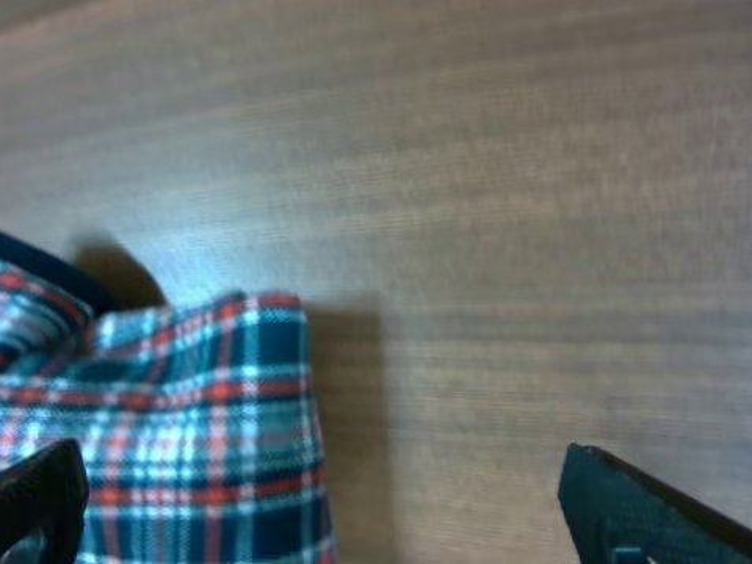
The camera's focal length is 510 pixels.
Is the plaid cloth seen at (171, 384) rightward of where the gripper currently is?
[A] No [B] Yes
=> A
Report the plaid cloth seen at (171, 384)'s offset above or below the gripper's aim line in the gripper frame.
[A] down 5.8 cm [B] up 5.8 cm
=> A
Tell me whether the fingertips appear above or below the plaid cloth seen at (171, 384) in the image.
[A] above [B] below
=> B
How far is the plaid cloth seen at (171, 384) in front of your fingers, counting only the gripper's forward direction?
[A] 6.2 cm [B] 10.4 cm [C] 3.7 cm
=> B
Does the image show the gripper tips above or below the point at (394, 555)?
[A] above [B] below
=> A
